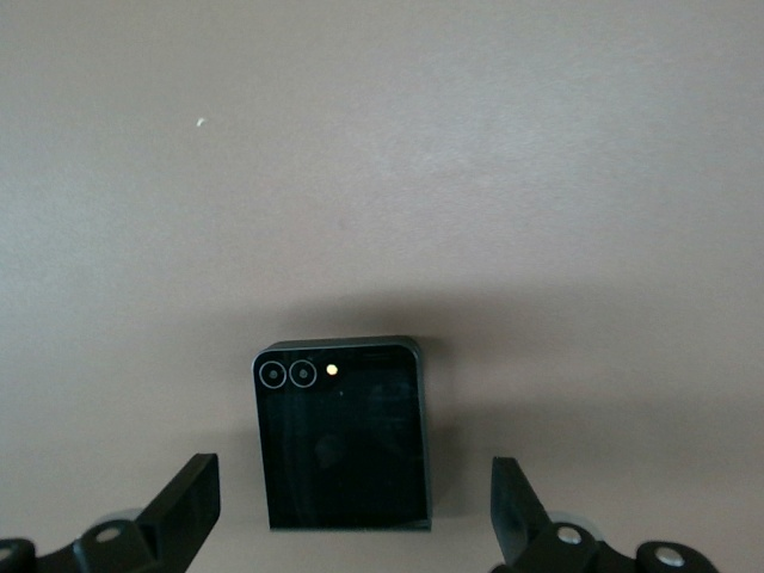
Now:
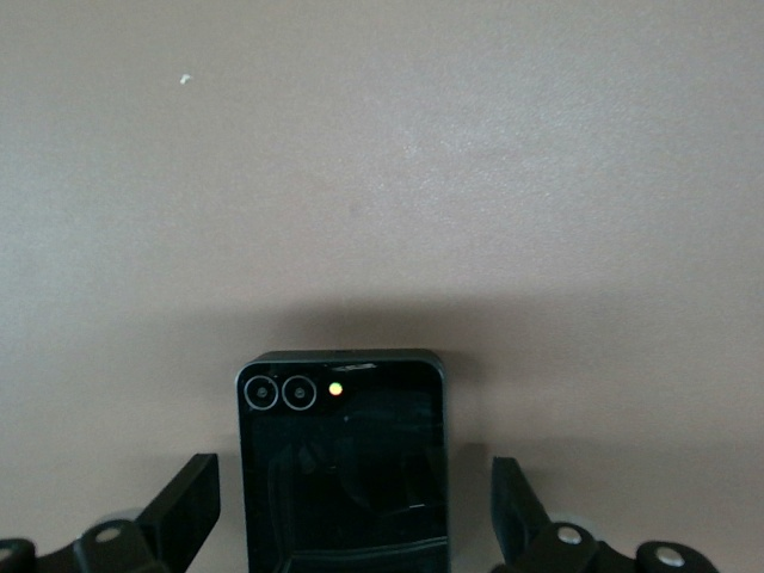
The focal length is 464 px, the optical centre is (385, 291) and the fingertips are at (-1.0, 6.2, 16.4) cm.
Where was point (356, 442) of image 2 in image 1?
[349, 412]
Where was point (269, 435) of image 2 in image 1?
[280, 408]
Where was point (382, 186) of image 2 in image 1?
[364, 204]
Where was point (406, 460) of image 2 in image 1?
[390, 425]
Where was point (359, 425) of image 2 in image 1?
[352, 398]
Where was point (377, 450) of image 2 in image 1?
[367, 418]
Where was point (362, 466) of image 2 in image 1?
[354, 431]
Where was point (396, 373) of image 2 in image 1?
[380, 355]
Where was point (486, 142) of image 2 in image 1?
[447, 165]
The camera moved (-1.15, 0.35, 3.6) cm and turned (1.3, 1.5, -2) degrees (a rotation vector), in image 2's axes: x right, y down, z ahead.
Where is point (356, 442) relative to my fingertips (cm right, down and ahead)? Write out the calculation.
Match in image 1: (349, 412)
Lens distortion: small
Corrected for the turn = (349, 412) rotated by (-1.3, -1.5, 2) degrees = (332, 422)
Parallax in x = 332 − 356 = -24 px
Pixels from centre = 332 − 385 = -53 px
Depth = (focal length × move right − pixels from centre × move ahead) / parallax = (464 × (-1.15) − (-53) × 3.6) / (-24) = (-533.6 − (-190.8)) / (-24) = -342.8 / (-24) = 14.3 cm
Right of the camera = (x − centre x) × depth / focal length = (356 − 385) × 14.3 / 464 = -0.9 cm
Down from the camera = (y − centre y) × depth / focal length = (442 − 291) × 14.3 / 464 = 4.7 cm
Offset = (right, down, depth) − fingertips = (-0.9, 4.7, 14.3) − (-1.0, 6.2, 16.4) = (0.1, -1.5, -2.1) cm
If I closed now, would that point be between the fingertips? maybe
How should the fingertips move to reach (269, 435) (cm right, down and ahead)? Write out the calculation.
Match in image 1: (280, 408)
Lens distortion: small
Corrected for the turn = (280, 408) rotated by (-1.3, -1.5, 2) degrees = (262, 416)
Parallax in y = 416 − 435 = -19 px
Pixels from centre = 416 − 291 = 125 px
Depth = (focal length × move down − pixels from centre × move ahead) / parallax = (464 × 0.35 − 125 × 3.6) / (-19) = (162.4 − 450) / (-19) = -287.6 / (-19) = 15.1 cm
Right of the camera = (x − centre x) × depth / focal length = (269 − 385) × 15.1 / 464 = -3.8 cm
Down from the camera = (y − centre y) × depth / focal length = (435 − 291) × 15.1 / 464 = 4.7 cm
Offset = (right, down, depth) − fingertips = (-3.8, 4.7, 15.1) − (-1.0, 6.2, 16.4) = (-2.8, -1.5, -1.3) cm
If I closed now, would that point be between the fingertips? maybe
